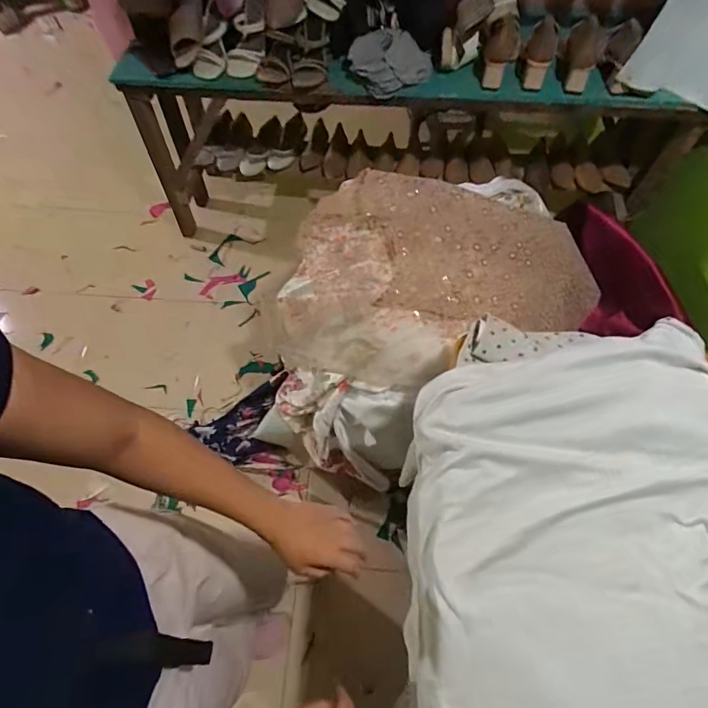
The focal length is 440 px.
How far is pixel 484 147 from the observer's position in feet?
5.627

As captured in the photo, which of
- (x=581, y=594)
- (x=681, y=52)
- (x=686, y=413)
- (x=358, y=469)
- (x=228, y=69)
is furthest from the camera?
(x=681, y=52)

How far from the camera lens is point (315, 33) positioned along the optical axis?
1.165 metres

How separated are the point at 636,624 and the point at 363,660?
82.6cm

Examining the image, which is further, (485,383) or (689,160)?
(689,160)

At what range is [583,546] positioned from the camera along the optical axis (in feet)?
1.714

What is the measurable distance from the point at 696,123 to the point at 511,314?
0.873m

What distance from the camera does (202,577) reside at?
560 millimetres

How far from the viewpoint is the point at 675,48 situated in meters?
1.400

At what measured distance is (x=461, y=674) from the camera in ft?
1.558

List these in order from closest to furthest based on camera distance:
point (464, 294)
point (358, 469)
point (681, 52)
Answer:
point (464, 294) < point (358, 469) < point (681, 52)

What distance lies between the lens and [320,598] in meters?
1.209

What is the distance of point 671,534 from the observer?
53.3 centimetres

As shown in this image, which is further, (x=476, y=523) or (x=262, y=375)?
(x=262, y=375)

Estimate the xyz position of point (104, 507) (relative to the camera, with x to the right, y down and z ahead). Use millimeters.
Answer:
(-281, 173, 498)

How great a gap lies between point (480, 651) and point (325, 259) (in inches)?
27.62

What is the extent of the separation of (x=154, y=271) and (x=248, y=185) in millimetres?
540

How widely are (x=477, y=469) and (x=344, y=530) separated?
7.16 inches

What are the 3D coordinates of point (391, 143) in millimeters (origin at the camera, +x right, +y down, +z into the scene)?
(137, -760, 1599)

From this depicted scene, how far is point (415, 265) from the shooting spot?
2.773 ft

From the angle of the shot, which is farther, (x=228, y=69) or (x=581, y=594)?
(x=228, y=69)

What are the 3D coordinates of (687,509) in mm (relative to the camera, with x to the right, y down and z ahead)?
(407, 190, 540)

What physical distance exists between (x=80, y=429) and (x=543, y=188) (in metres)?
1.655
